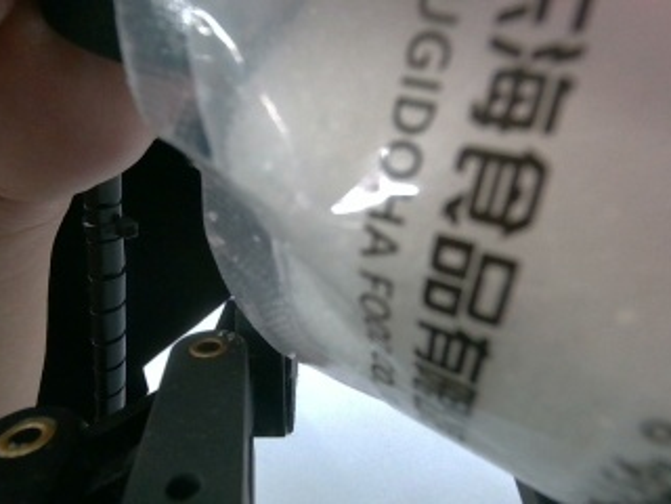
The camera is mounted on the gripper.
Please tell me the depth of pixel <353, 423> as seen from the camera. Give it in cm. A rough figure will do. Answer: 27 cm
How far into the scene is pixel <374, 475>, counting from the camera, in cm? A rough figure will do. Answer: 25 cm
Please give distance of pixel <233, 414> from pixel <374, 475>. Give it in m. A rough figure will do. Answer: 0.20 m
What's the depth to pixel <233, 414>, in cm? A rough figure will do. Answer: 7 cm
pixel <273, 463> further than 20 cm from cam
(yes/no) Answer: Yes
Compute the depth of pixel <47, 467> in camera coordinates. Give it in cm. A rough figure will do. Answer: 6 cm
